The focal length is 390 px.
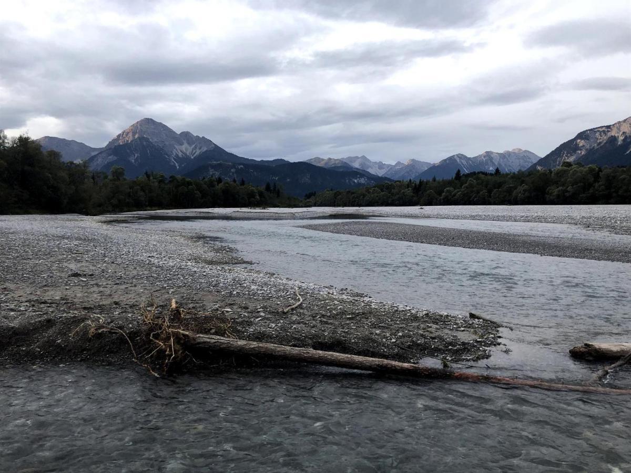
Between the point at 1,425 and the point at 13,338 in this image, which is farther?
the point at 13,338

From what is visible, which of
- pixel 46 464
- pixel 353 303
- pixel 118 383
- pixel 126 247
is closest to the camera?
pixel 46 464

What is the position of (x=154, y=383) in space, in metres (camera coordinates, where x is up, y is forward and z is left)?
(-3.61, 9.45, 3.94)

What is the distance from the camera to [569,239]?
41.3 meters

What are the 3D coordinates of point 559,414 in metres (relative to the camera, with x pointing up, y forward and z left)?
(-3.82, 8.23, -5.22)

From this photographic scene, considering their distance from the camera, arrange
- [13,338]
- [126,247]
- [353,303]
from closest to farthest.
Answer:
1. [13,338]
2. [353,303]
3. [126,247]

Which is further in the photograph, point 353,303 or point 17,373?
point 353,303

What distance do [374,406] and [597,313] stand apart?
39.8ft

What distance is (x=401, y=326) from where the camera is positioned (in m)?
13.1

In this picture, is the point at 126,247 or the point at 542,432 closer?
the point at 542,432

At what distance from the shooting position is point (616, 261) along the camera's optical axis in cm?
2794

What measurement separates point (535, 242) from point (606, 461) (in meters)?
37.9

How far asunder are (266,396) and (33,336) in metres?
7.49

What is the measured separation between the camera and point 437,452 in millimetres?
7098

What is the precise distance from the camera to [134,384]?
368 inches

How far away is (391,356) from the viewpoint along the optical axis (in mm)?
10922

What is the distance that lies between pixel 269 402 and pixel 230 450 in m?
1.74

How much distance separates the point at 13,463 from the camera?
21.4 ft

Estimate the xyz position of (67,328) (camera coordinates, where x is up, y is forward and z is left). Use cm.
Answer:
(-278, 1167, 753)

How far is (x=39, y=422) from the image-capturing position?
7.73 metres

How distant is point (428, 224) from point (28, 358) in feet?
217

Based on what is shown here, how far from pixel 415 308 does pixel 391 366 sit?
5.80 m

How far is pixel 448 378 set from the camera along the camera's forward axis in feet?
32.4
